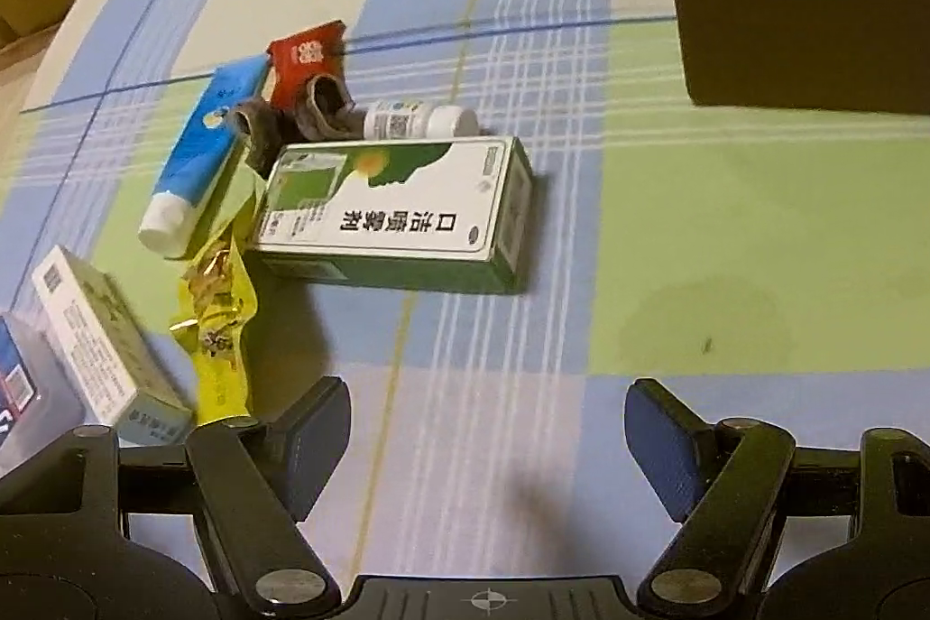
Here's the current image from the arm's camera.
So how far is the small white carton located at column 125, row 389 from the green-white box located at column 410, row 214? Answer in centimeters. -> 14.2
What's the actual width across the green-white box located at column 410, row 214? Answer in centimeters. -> 6.1
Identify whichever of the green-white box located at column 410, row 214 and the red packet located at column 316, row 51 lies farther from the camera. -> red packet
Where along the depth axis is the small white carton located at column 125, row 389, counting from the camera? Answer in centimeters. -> 24.9
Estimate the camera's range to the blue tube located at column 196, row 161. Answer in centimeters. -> 33.7
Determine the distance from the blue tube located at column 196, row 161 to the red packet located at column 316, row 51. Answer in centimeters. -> 8.8
